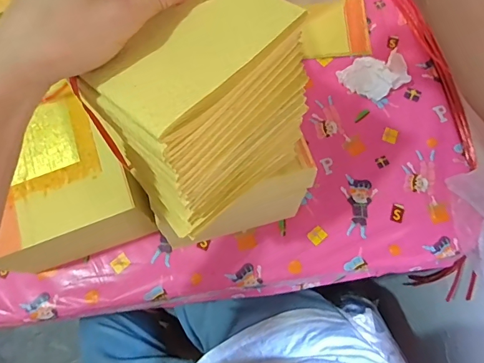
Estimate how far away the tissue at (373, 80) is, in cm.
57.4
